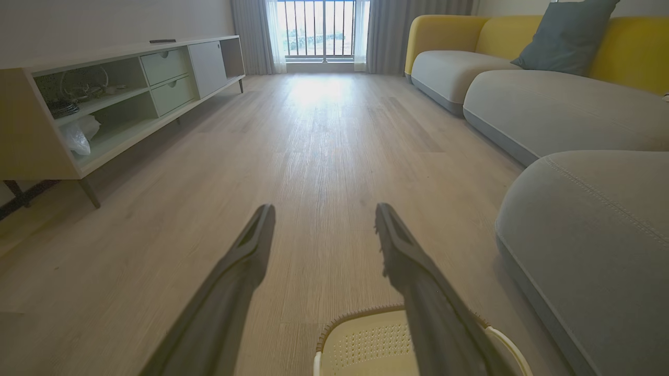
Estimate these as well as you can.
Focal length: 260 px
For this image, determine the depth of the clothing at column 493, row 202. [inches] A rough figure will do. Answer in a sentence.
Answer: I can't see the clothing here.
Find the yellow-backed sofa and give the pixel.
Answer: column 548, row 104
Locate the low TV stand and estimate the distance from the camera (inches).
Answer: column 104, row 104, 38 in
